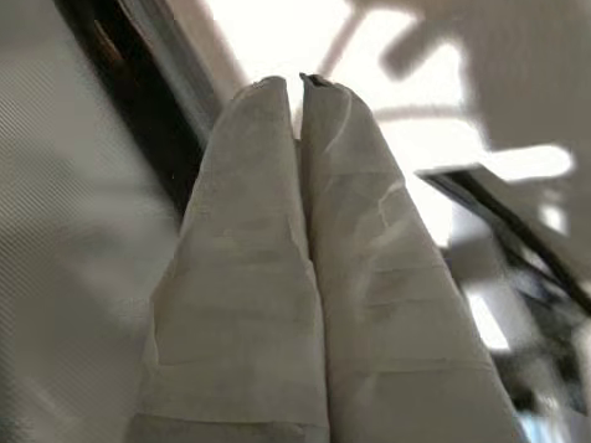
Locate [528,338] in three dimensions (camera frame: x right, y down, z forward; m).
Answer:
(0.275, 0.138, 1.007)

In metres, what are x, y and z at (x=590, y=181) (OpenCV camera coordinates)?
(0.396, -0.056, 1.129)

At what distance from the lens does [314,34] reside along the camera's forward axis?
0.377 metres

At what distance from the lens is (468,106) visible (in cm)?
36.6

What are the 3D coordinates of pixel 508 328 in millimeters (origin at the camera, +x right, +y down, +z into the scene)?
(251, 126, 1001)

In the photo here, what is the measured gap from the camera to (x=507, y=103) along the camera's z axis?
0.361 m

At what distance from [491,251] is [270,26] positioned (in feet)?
2.163

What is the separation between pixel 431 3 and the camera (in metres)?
0.359

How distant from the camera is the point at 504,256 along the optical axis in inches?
38.82

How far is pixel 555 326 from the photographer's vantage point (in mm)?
1009

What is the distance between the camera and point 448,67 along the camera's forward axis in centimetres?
36.4

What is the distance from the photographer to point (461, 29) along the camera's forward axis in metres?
0.358

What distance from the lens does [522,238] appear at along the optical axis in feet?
3.419
